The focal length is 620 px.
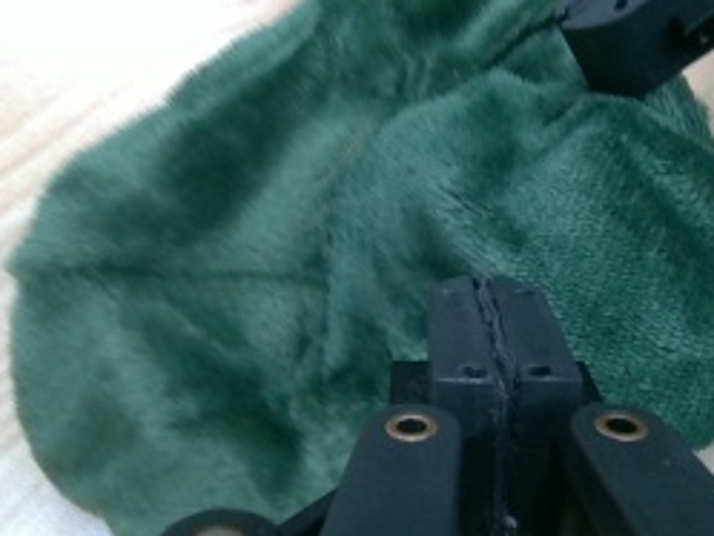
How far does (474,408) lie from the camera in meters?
0.072

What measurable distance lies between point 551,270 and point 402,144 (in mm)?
46

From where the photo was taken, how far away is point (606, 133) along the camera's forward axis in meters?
0.119

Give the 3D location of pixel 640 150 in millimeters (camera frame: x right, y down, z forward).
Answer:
(55, -23, 115)

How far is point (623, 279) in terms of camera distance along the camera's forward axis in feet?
0.359

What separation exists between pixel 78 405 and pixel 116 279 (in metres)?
0.026

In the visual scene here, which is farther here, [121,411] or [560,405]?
[121,411]

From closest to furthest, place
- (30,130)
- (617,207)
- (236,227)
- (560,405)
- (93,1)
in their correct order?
(560,405)
(617,207)
(236,227)
(30,130)
(93,1)

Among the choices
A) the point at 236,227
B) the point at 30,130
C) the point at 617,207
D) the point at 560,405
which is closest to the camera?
the point at 560,405

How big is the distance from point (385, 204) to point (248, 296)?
0.035m

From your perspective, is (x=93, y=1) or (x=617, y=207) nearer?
(x=617, y=207)

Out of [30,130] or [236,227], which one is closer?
[236,227]

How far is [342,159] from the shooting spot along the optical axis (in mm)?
142

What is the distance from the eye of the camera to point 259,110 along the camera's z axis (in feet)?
0.475

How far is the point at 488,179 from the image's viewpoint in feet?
0.422

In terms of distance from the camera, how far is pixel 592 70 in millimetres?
128

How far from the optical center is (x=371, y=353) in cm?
12.0

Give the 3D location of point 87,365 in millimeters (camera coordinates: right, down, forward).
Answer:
(-53, 19, 127)

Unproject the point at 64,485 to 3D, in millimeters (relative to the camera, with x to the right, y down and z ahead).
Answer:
(-60, 45, 132)

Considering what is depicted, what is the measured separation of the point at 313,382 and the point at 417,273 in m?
0.030

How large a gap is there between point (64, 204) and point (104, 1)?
0.405 feet

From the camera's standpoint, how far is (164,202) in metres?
0.136

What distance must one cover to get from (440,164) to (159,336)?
0.066 metres
